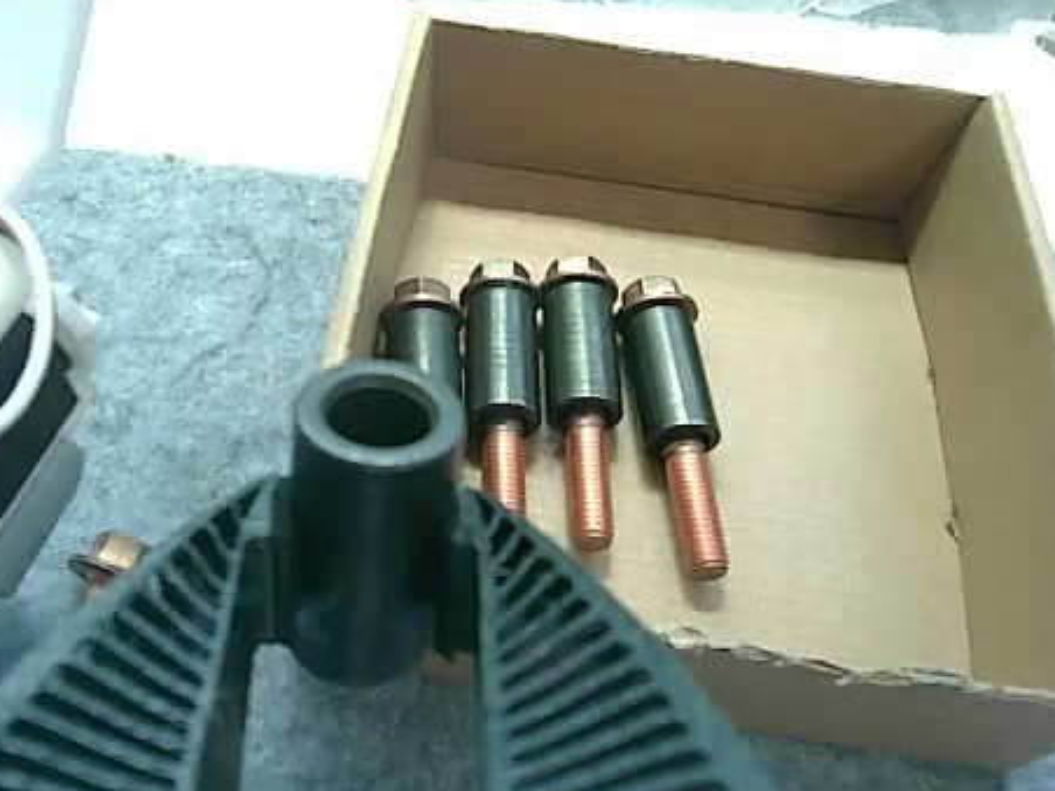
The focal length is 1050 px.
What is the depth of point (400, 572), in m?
0.11
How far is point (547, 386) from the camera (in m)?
0.25
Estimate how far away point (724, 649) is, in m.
0.18
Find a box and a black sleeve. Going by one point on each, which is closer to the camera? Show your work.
Box: at (1004, 456), depth: about 23.1 cm
Black sleeve: at (374, 526), depth: about 10.7 cm
Depths: 10.7 < 23.1
Answer: black sleeve
